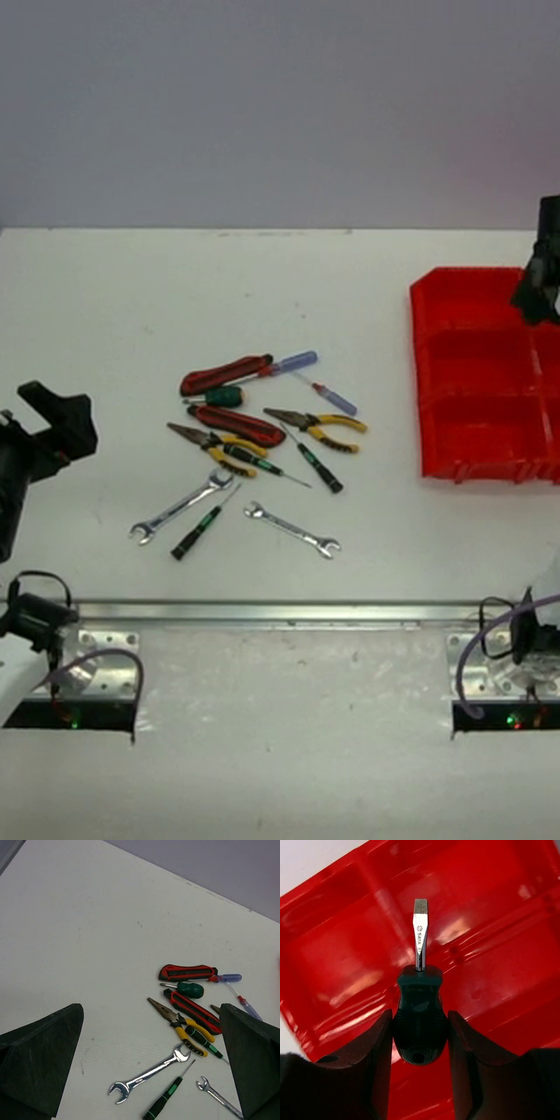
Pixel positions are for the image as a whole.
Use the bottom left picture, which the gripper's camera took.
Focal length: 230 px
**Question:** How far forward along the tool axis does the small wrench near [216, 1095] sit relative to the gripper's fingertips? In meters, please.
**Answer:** Roughly 0.026 meters

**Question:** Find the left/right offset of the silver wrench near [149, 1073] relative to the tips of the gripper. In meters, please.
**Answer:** 0.013 meters to the left

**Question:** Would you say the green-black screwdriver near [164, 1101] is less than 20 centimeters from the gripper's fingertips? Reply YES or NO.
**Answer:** NO

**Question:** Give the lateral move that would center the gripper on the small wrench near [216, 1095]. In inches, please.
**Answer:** 4.6 inches to the right

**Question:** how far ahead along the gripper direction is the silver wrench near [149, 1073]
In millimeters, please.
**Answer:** Roughly 49 millimeters

